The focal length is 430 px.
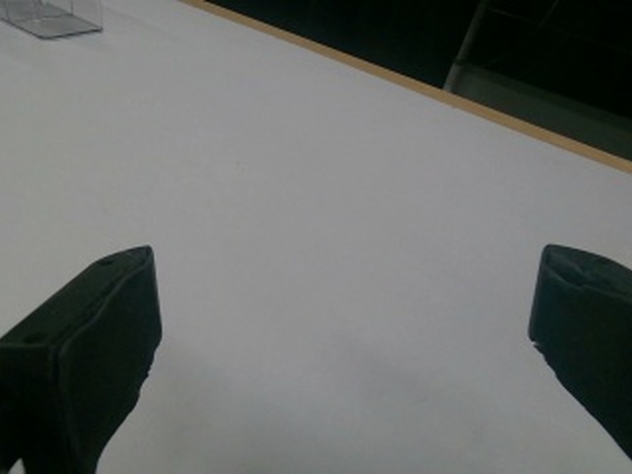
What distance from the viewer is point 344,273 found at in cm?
20.9

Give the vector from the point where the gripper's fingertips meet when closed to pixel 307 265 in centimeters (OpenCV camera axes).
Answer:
(-1.0, 0.7, 9.5)

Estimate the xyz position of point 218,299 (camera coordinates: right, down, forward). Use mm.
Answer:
(-42, 27, 182)

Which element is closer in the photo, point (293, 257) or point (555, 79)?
point (293, 257)

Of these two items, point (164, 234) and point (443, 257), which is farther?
point (443, 257)

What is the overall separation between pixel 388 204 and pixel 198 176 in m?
0.113

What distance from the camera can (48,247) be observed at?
0.182 meters

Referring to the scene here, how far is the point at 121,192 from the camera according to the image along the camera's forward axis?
0.219 m

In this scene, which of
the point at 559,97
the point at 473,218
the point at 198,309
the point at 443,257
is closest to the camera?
the point at 198,309

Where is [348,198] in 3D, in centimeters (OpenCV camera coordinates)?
(1.9, -2.3, 25.8)

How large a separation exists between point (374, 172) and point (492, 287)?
106mm

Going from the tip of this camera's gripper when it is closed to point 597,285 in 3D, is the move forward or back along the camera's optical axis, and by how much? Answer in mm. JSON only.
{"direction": "back", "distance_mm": 35}

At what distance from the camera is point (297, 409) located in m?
0.152

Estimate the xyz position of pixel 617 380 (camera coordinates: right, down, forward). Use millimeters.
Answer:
(50, 24, 73)

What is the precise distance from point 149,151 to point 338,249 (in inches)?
5.06

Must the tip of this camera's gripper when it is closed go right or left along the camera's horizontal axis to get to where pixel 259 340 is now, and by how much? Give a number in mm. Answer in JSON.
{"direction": "left", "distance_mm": 28}

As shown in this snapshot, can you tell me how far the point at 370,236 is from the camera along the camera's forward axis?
23.6 centimetres

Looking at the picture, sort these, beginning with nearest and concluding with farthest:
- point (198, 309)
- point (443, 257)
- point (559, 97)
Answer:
point (198, 309) < point (443, 257) < point (559, 97)

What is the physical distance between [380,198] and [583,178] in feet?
0.641

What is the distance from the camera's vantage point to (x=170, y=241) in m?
0.201

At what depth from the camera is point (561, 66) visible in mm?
1507

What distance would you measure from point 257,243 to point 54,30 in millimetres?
283

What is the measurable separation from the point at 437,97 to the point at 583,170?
167 millimetres

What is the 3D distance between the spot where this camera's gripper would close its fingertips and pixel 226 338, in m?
0.077

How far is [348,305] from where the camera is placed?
195 mm

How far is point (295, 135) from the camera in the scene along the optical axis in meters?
0.303

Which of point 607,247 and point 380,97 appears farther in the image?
point 380,97
